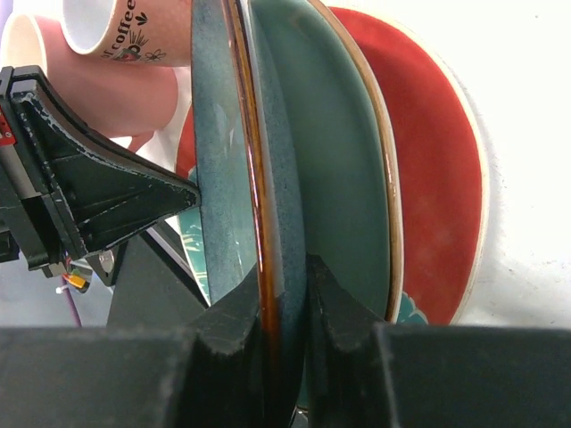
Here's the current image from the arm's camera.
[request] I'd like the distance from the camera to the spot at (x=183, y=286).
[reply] I'd estimate 347 millimeters.
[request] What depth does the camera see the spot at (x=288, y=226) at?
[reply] I'd say 101 millimeters.
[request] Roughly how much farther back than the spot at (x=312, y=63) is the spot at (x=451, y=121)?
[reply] The spot at (x=451, y=121) is farther by 54 millimeters.
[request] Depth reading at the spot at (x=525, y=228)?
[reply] Maybe 172 millimeters.
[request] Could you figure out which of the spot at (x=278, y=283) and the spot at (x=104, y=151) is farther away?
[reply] The spot at (x=104, y=151) is the more distant one.
